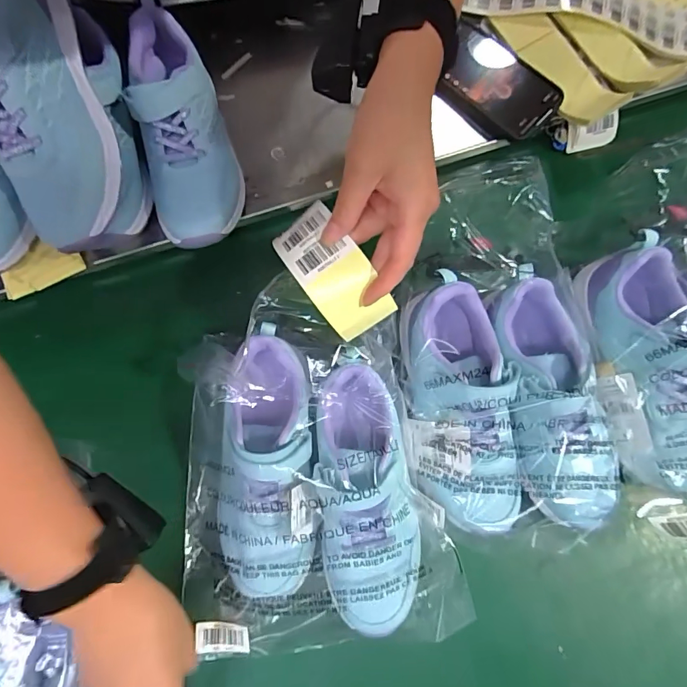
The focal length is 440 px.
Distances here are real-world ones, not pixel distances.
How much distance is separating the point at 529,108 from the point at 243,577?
556 mm

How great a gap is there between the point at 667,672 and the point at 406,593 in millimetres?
256

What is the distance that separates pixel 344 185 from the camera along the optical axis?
0.308m

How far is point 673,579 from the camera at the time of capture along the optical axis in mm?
415

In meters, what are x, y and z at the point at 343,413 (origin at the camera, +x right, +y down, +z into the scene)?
(-0.001, 0.060, 0.368)

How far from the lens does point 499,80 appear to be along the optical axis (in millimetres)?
502

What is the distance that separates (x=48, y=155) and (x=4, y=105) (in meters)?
0.042

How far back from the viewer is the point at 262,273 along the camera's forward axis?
482 millimetres

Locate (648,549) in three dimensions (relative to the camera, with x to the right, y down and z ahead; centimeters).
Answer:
(29.4, 20.0, 42.1)

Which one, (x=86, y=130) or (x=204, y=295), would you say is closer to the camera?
(x=86, y=130)

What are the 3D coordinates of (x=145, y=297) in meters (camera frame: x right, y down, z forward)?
(-0.227, -0.052, 0.497)

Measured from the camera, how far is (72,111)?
1.191 feet

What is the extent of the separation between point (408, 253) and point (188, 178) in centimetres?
24.4

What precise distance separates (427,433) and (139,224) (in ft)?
1.152

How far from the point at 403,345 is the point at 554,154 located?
299 millimetres

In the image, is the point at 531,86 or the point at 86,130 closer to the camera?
the point at 86,130

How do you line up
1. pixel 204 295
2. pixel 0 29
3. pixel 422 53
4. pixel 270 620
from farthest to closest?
pixel 204 295
pixel 270 620
pixel 0 29
pixel 422 53

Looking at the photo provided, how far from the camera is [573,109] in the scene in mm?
502

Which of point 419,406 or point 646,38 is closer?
point 419,406

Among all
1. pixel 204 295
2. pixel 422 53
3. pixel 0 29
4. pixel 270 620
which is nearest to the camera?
pixel 422 53

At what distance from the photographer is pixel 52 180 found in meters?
0.358

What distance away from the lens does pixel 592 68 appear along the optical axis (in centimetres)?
51.4

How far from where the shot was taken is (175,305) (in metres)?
0.482
